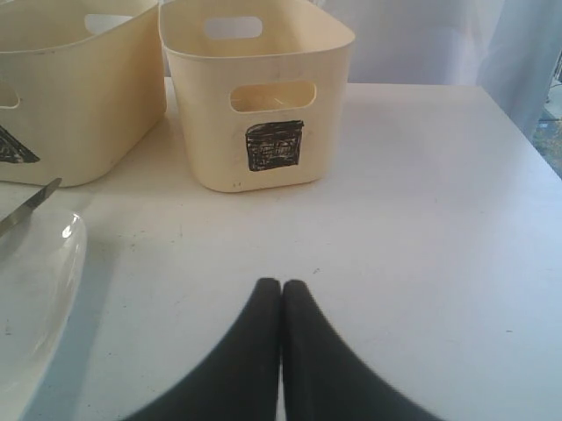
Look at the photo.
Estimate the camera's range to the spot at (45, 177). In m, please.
0.452
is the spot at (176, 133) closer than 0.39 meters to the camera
no
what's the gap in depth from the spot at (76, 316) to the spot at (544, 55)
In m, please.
0.379
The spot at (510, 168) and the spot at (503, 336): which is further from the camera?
spot at (510, 168)
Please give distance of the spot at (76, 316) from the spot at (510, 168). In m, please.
0.455
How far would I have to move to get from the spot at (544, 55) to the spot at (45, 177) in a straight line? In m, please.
0.747
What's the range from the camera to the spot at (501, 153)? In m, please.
0.514
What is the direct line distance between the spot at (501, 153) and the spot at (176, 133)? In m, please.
0.402
